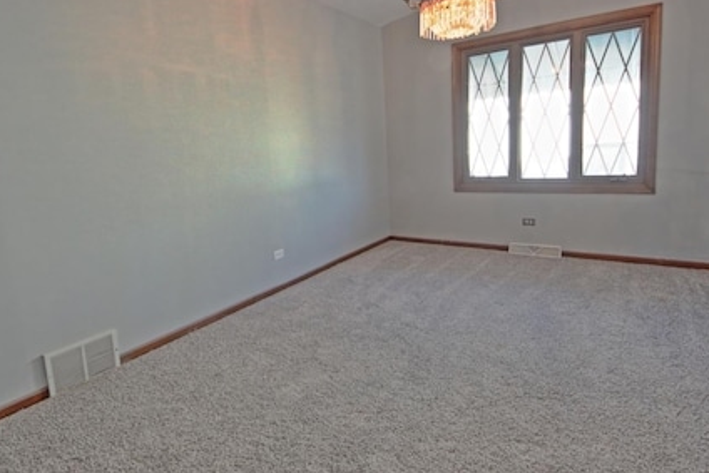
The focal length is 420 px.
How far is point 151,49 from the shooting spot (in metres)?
2.50

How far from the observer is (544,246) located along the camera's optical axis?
14.2 feet

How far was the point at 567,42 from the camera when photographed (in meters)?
3.87

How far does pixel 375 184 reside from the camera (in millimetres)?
4911

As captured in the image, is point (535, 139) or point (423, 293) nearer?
point (423, 293)

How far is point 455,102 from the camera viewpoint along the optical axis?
14.8 feet

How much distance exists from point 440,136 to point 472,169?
0.52 m

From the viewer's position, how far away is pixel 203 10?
275cm

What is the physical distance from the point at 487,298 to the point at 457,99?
2338 millimetres

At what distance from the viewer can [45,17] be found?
2.05m

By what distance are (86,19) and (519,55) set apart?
12.4 feet

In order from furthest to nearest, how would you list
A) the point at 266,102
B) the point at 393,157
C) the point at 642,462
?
the point at 393,157 → the point at 266,102 → the point at 642,462

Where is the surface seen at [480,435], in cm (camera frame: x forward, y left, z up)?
(187, -54, -83)

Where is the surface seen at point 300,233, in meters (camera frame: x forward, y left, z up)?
(3.87, 0.50, 0.06)

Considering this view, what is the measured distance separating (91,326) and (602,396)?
107 inches

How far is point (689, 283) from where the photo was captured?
11.1ft

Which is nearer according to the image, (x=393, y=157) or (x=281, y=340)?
(x=281, y=340)

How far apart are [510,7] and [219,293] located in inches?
152

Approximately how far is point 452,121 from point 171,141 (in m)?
3.04

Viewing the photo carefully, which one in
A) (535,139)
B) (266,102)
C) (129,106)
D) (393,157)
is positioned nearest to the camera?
(129,106)

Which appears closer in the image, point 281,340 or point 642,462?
point 642,462

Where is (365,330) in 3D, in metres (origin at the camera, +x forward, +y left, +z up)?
(2.91, -0.07, -0.61)

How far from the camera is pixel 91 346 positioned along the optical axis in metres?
2.45
